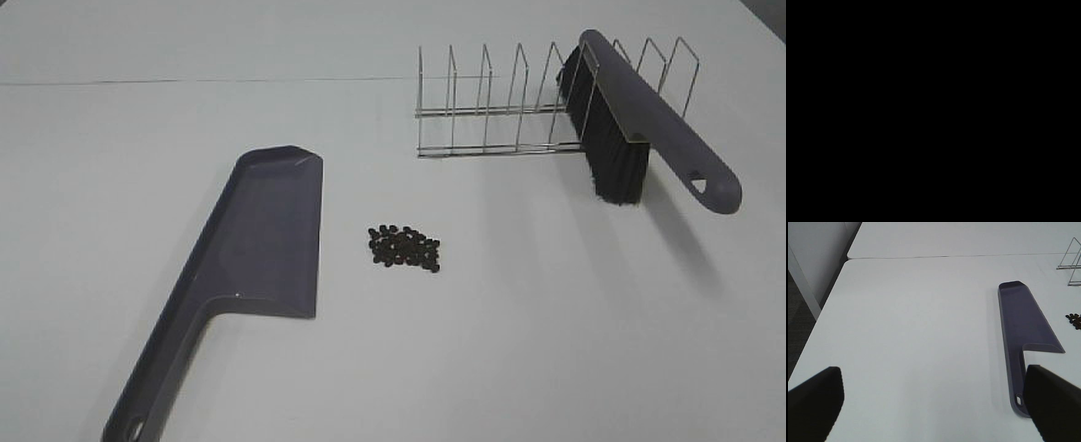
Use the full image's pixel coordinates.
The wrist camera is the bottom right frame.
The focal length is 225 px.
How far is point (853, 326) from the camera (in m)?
0.491
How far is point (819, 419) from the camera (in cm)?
9.7
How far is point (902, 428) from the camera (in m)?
0.351
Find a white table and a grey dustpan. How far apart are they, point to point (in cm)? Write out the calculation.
White table: at (916, 314), depth: about 51.1 cm
Grey dustpan: at (1026, 318), depth: about 49.3 cm
Difference in the image plane: about 23.9 cm
Depth difference = 51.1 - 49.3 = 1.8 cm
Straight-line distance = sqrt(difference in the image plane^2 + depth difference^2) = sqrt(23.9^2 + 1.8^2) = 24.0 cm
